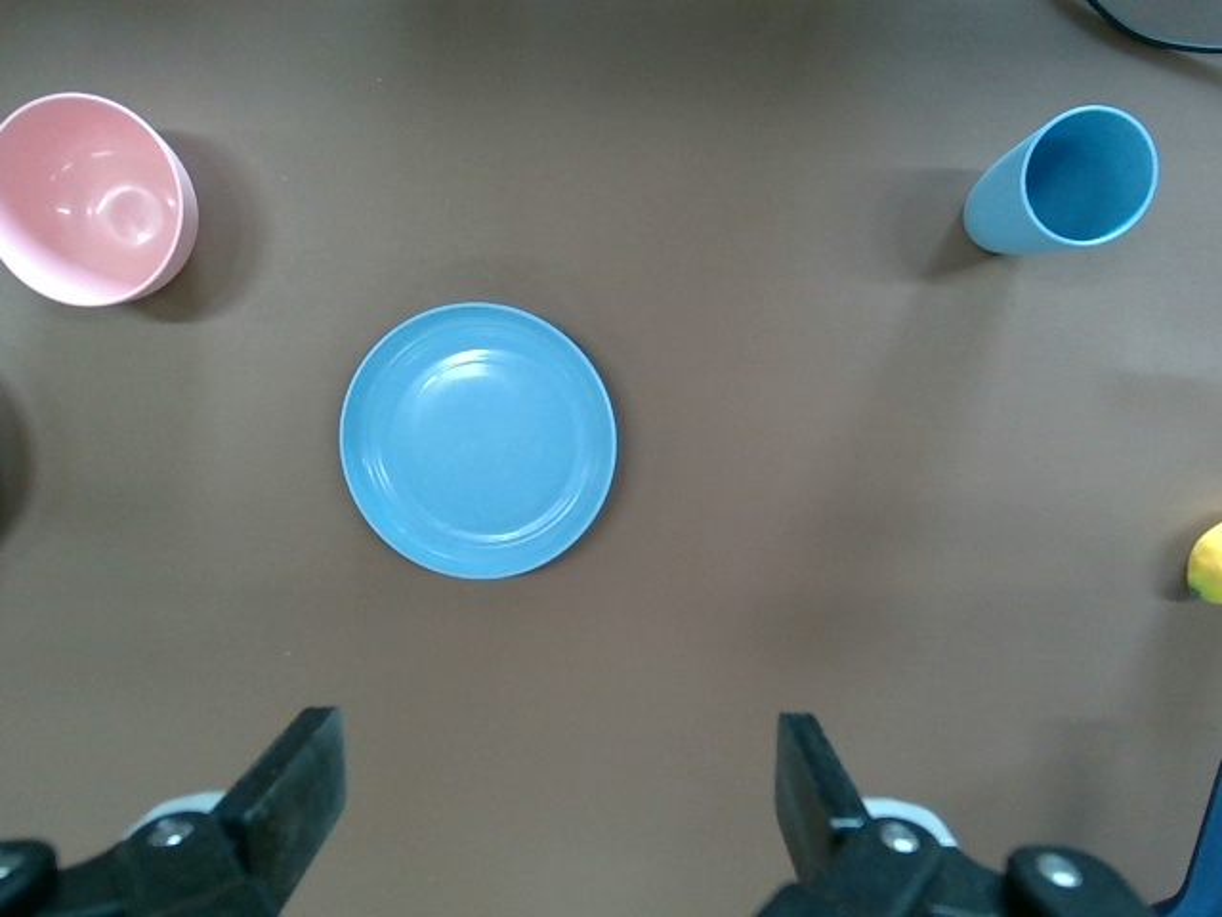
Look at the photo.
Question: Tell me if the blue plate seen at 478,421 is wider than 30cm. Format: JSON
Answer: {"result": false}

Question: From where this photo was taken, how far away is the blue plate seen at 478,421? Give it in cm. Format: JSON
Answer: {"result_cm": 54.8}

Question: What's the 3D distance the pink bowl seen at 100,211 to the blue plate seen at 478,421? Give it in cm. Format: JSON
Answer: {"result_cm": 30.9}

